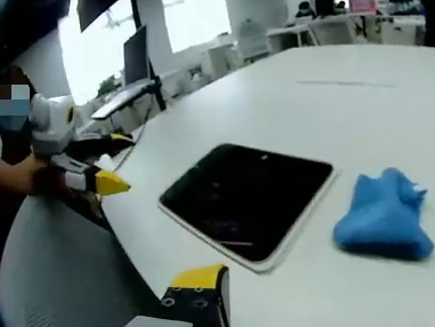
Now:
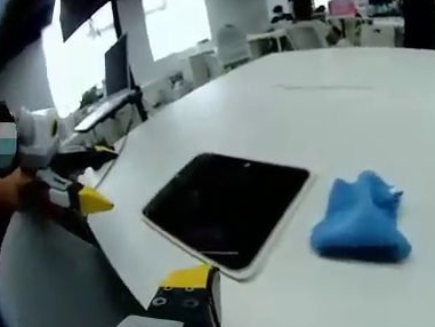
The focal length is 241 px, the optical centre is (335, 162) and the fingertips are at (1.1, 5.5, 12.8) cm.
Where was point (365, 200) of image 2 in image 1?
[388, 197]
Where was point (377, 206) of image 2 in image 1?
[401, 203]
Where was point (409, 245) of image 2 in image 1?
[431, 243]
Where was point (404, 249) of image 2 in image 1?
[426, 248]
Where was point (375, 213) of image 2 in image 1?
[398, 210]
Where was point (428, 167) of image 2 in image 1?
out of view
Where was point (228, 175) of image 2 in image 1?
[249, 167]
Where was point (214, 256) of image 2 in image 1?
[232, 247]
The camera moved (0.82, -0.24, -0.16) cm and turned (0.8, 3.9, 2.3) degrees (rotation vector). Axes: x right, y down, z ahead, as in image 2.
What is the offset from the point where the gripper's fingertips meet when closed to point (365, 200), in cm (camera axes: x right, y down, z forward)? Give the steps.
In image 1: (388, 197)
Lens distortion: small
With the camera's turn undone = (388, 197) rotated by (-0.8, -3.9, -2.3) degrees = (373, 198)
Shift in x = 373 - 365 = 8 px, too small to triangulate
Estimated depth ≈ 21.7 cm
Right of the camera = (x - centre x) × depth / focal length = (365 - 335) × 21.7 / 241 = 2.7 cm
Down from the camera = (y - centre y) × depth / focal length = (200 - 162) × 21.7 / 241 = 3.4 cm
Offset = (right, down, depth) - fingertips = (2.7, 3.4, 21.7) - (1.1, 5.5, 12.8) = (1.6, -2.1, 8.9) cm
Is that point where the fingertips would close? no
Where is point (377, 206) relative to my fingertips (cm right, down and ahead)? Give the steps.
In image 1: (401, 203)
Lens distortion: small
With the camera's turn undone = (401, 203) rotated by (-0.8, -3.9, -2.3) degrees = (385, 203)
Shift in x = 385 - 377 = 8 px, too small to triangulate
Estimated depth ≈ 21.1 cm
Right of the camera = (x - centre x) × depth / focal length = (377 - 335) × 21.1 / 241 = 3.7 cm
Down from the camera = (y - centre y) × depth / focal length = (206 - 162) × 21.1 / 241 = 3.9 cm
Offset = (right, down, depth) - fingertips = (3.7, 3.9, 21.1) - (1.1, 5.5, 12.8) = (2.6, -1.6, 8.3) cm
Is that point where the fingertips would close? no
